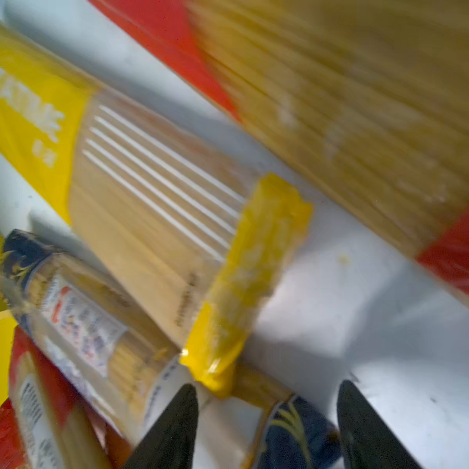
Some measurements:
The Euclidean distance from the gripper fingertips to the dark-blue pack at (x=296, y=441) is 2 centimetres.
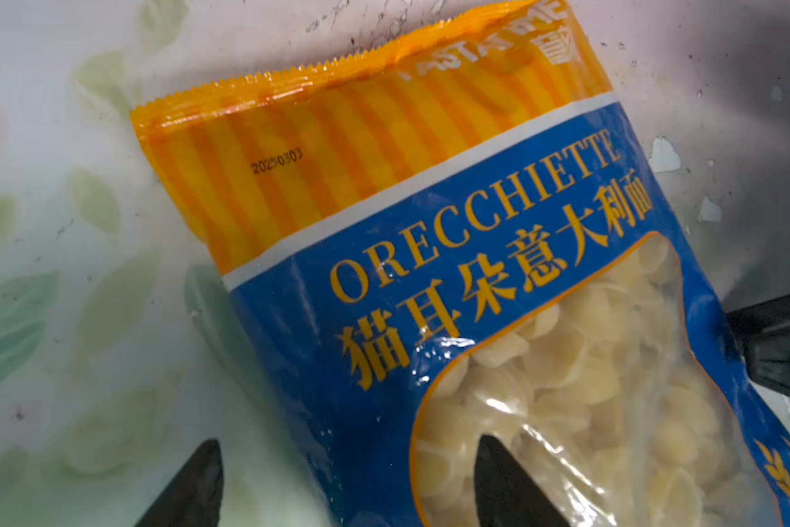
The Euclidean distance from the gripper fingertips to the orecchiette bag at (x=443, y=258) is 6 centimetres.
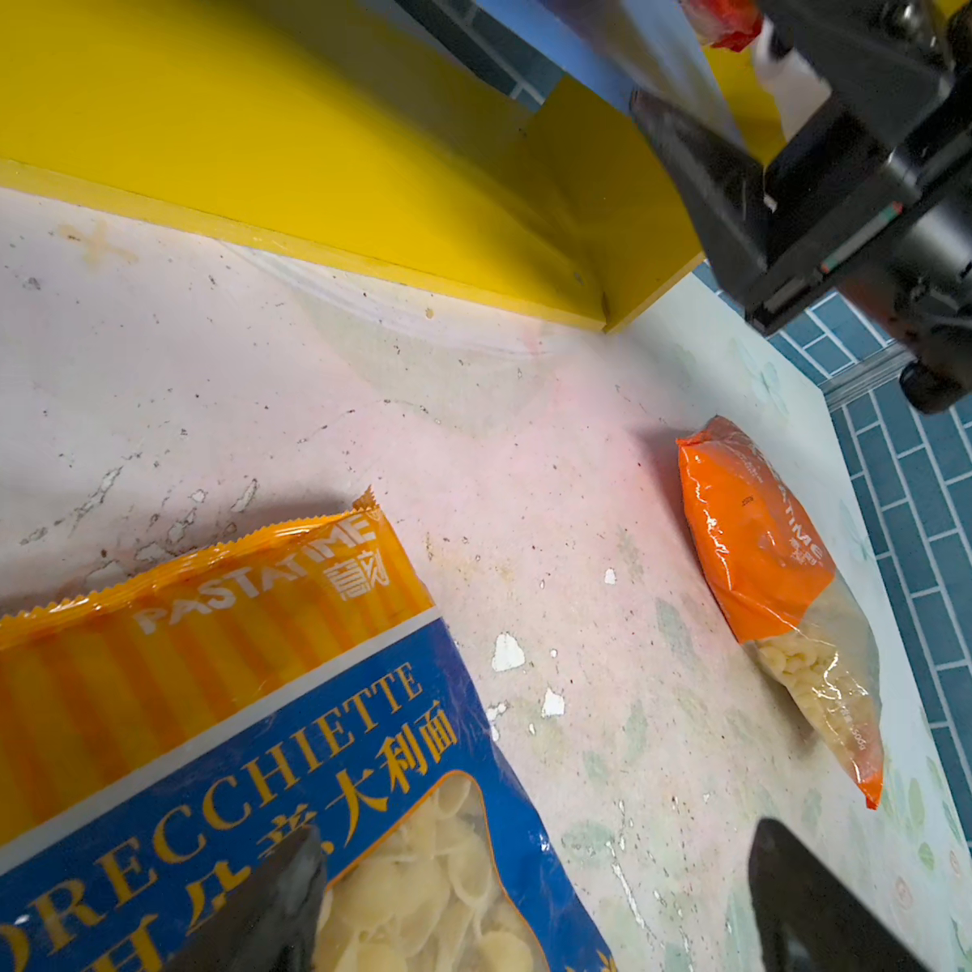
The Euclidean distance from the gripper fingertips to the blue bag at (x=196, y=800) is 9 centimetres.
